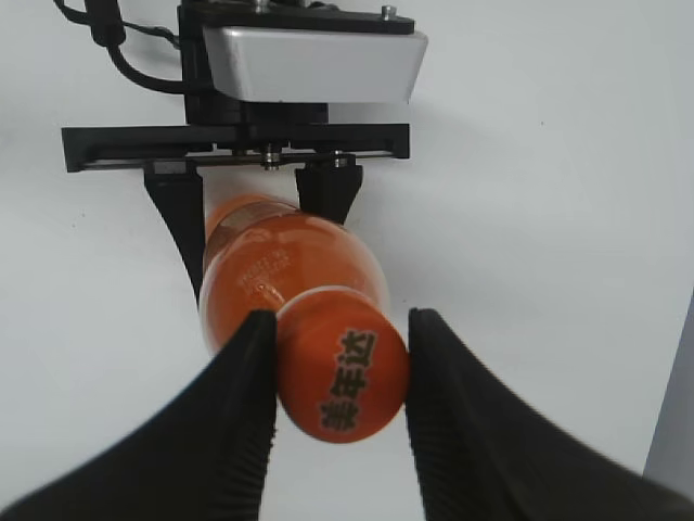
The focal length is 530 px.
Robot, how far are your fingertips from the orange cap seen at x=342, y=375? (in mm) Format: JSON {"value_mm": 12}
